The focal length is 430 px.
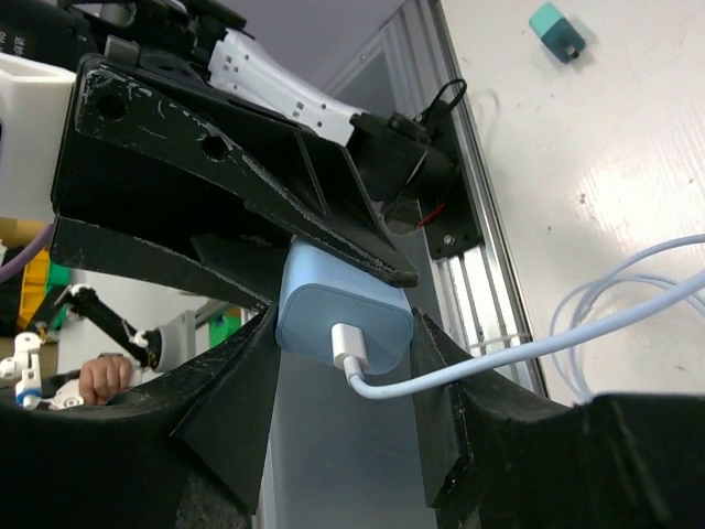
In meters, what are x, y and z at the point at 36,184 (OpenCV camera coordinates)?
(-0.117, -0.028, 0.154)

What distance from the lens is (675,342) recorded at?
1.109 ft

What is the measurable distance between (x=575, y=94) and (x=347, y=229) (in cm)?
38.1

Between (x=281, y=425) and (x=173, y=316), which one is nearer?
(x=281, y=425)

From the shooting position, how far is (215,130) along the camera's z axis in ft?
0.47

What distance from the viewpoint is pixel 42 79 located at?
141 mm

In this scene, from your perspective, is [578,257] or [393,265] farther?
[578,257]

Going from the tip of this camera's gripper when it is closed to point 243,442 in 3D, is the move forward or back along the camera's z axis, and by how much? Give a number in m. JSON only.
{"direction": "back", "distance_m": 0.048}

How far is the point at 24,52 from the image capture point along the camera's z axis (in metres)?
0.18

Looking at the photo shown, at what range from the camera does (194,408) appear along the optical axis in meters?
0.07

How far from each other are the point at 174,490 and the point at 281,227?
110 millimetres

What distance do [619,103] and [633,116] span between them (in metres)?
0.02

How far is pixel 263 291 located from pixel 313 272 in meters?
0.04

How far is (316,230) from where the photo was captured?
0.483ft

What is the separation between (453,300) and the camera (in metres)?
0.50

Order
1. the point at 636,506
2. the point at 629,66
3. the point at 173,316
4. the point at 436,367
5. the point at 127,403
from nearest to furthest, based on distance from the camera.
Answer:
the point at 636,506, the point at 127,403, the point at 436,367, the point at 629,66, the point at 173,316

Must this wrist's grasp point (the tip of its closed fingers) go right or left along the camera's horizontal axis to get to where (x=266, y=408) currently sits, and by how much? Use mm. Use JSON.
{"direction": "left", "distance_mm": 22}

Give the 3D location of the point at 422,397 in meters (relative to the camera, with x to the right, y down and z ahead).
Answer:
(0.017, 0.037, 0.118)

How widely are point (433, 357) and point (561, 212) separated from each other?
37.4 centimetres

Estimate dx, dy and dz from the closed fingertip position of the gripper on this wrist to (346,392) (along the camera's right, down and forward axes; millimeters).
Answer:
(-16, 168, 466)

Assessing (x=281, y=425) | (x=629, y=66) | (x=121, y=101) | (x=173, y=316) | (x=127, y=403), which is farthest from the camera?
(x=173, y=316)

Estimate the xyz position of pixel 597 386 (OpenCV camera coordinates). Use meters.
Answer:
(0.207, 0.109, 0.376)

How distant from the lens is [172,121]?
0.14 m

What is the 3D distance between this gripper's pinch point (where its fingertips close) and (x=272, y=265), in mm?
39

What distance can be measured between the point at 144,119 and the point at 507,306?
0.39m

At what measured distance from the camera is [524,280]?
441 millimetres

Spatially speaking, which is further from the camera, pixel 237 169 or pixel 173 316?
pixel 173 316
